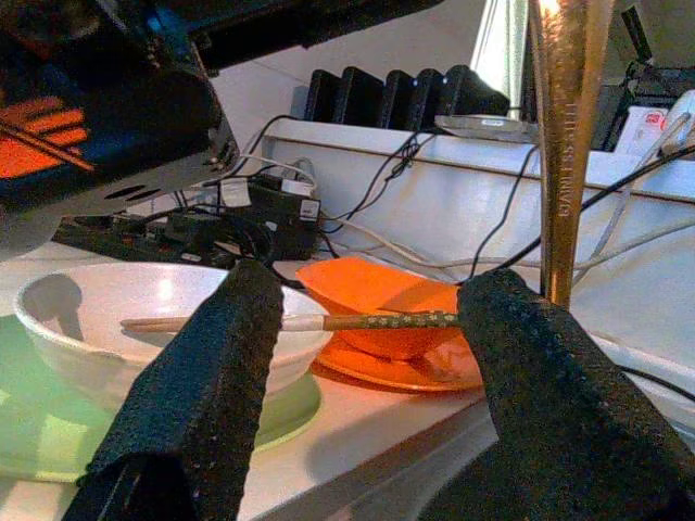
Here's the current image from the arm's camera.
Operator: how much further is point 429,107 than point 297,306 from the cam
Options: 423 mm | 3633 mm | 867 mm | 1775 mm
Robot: 423 mm
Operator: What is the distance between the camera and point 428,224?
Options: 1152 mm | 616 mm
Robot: 616 mm
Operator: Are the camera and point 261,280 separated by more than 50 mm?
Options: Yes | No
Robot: Yes
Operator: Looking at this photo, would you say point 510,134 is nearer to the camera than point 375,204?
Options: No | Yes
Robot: Yes
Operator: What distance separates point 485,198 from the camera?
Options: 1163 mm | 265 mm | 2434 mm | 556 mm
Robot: 556 mm
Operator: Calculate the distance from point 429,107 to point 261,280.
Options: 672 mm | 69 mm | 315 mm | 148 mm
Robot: 672 mm
